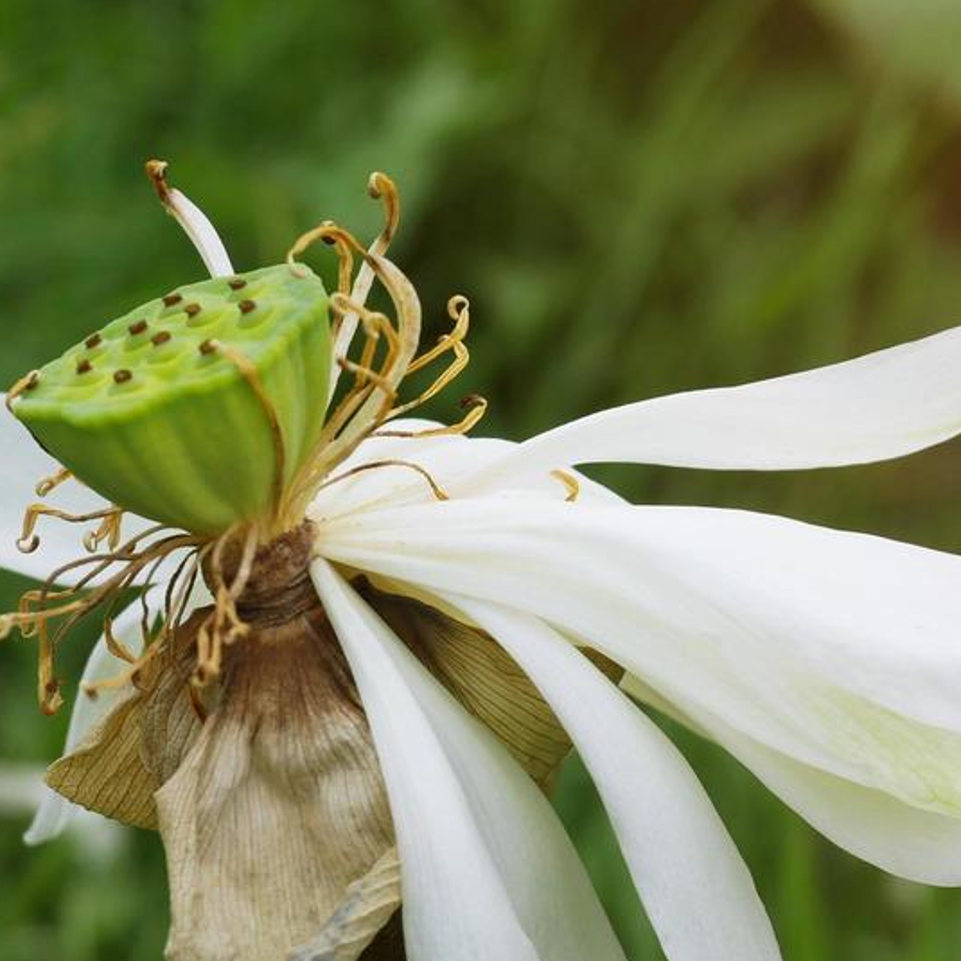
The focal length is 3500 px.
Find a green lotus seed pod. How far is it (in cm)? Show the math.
Position in the image: (193, 397)
Edges: (58, 460), (331, 331)
Size in the image = sqrt((331 - 58)**2 + (460 - 331)**2) = 302 px
Real size ~ 3.6 cm
Distance from the camera = focal length * real size / size in the image = 3500 * 3.6 / 302 = 41.7 cm
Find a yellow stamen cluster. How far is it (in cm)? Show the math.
Position in the image: (239, 545)
Edges: (44, 681), (460, 297)
Size in the image = sqrt((460 - 44)**2 + (681 - 297)**2) = 566 px
Real size ~ 7.3 cm
Distance from the camera = focal length * real size / size in the image = 3500 * 7.3 / 566 = 45.1 cm
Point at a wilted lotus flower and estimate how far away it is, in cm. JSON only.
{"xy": [467, 681], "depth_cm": 44.3}
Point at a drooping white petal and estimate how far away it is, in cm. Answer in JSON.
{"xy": [775, 595], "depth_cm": 42.3}
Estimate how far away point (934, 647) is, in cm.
41.4
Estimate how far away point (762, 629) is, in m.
0.422
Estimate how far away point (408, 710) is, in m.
0.423
